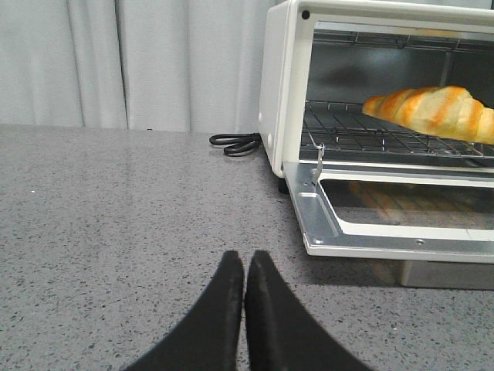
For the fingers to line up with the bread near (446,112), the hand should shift 20.8 cm right.
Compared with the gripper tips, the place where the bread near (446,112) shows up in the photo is higher.
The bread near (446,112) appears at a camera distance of 39.3 cm.
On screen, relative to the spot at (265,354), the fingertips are higher.
